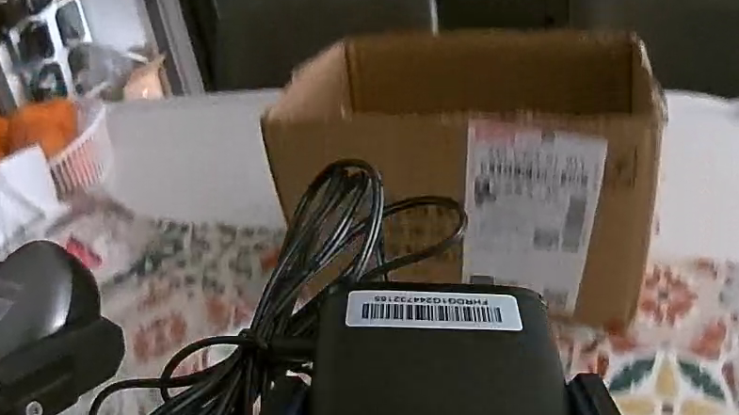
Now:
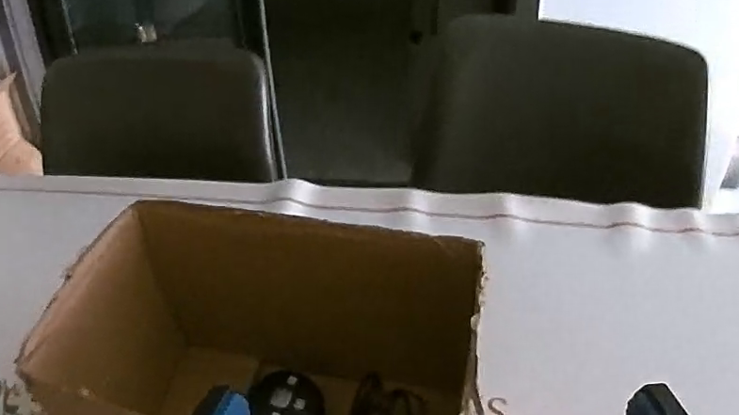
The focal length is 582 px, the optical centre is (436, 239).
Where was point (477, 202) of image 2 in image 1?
hidden
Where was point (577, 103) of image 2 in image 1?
[702, 34]
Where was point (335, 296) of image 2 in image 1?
[519, 105]
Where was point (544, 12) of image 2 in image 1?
out of view
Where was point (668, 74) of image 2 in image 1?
out of view
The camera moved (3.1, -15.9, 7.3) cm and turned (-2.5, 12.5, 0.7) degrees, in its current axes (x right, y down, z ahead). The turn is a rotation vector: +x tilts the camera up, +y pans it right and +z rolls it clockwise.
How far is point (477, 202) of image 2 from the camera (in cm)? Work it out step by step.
In image 1: hidden, so can't triangulate
Estimated depth ≈ 59.1 cm
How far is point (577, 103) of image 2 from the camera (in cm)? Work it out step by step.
In image 1: (702, 34)
Lens distortion: too large to triangulate
Estimated depth ≈ 71.8 cm
